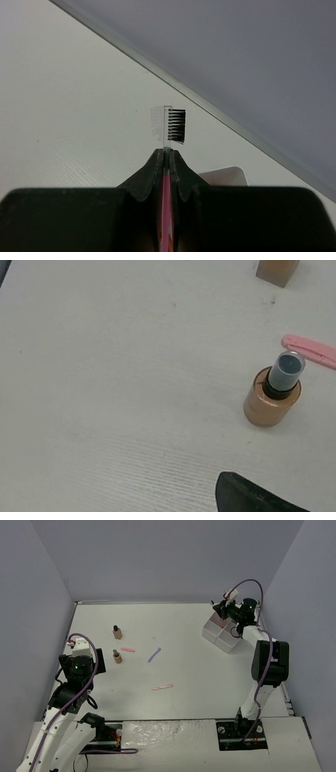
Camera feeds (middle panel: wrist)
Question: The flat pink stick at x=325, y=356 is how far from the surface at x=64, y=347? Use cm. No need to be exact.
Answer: 25

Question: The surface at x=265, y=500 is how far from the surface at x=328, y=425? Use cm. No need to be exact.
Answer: 27

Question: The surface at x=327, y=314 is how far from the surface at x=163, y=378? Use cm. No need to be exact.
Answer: 17

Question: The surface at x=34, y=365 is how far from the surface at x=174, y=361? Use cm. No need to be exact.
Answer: 14

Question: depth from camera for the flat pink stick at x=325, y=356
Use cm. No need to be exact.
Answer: 38

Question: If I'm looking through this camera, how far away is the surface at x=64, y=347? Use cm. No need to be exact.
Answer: 40

